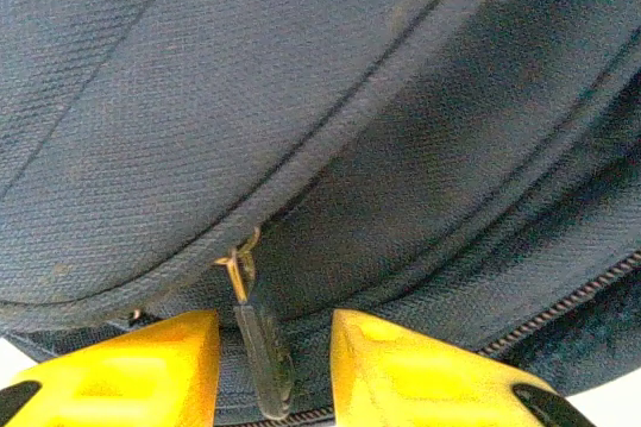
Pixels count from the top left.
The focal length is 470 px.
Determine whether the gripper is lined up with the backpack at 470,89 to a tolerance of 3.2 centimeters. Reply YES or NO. NO
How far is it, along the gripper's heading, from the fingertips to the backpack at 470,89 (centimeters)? 4 centimeters
